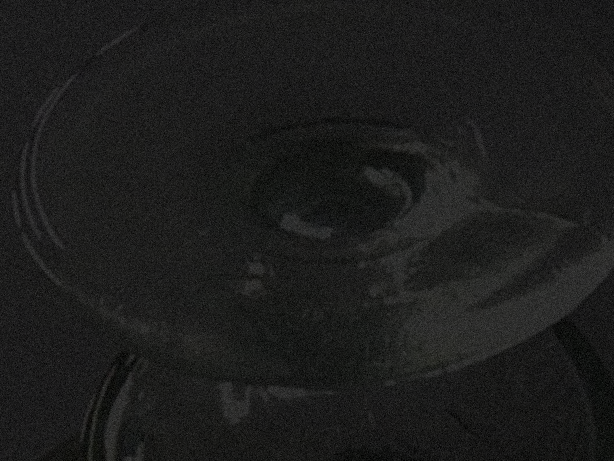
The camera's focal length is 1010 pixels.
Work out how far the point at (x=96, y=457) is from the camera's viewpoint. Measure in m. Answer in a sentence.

It's roughly 0.126 m from the lens.

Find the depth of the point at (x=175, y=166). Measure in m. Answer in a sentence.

I'd estimate 0.097 m.

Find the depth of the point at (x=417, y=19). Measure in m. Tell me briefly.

About 0.109 m from the camera.

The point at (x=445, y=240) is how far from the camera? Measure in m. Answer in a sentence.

It's 0.087 m away.

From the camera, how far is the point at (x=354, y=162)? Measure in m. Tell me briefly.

Maybe 0.096 m.

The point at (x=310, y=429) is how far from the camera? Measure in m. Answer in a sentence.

It's 0.106 m away.

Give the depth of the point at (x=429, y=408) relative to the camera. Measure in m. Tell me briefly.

Depth: 0.106 m.

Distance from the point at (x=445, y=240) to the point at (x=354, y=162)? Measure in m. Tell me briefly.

Just about 0.014 m.

